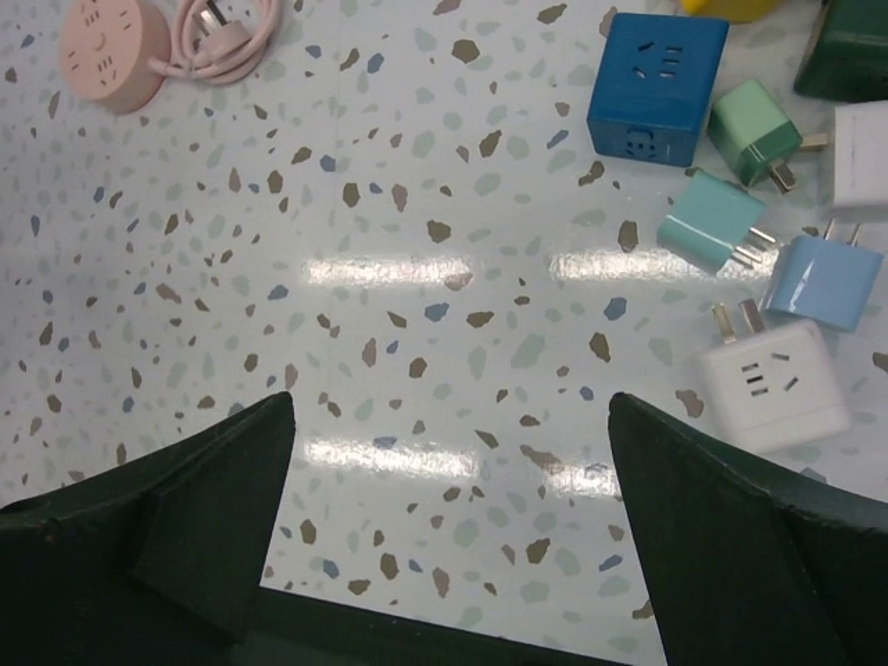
Along its longest axis, the green plug at x=754, y=135 measures 6.1 cm.
Weighing the green plug at x=754, y=135 against the pink round socket for camera distance, the nearer is the green plug.
